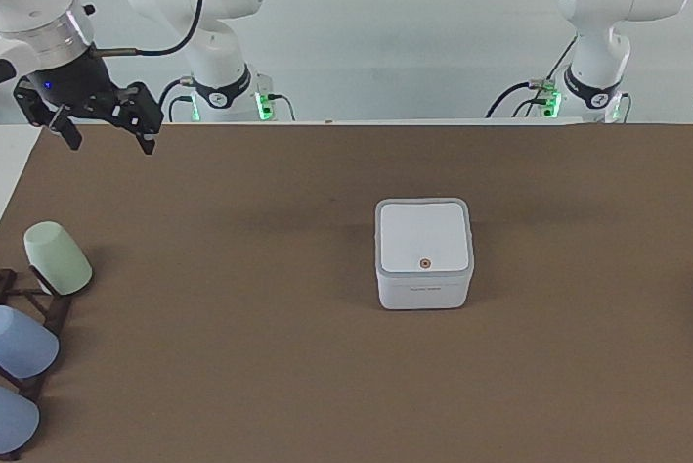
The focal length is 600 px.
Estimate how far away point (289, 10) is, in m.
1.715
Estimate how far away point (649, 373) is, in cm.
93.6
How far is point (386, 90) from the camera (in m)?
1.964
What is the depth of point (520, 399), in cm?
90.9
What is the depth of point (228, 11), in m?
1.122
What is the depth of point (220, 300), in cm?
99.9
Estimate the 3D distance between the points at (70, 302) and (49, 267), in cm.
7.7
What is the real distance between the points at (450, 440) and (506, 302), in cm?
25.2
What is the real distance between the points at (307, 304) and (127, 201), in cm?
41.4
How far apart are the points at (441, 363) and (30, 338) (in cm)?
60.1
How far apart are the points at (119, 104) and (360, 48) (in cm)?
126.9
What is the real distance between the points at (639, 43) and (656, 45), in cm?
6.0
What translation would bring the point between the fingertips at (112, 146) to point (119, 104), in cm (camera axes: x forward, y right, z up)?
-8.5, 5.0, 3.3
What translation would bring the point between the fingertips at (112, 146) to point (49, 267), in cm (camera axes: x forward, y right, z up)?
18.8, -19.2, -15.9
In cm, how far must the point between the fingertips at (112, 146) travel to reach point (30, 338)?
33.0
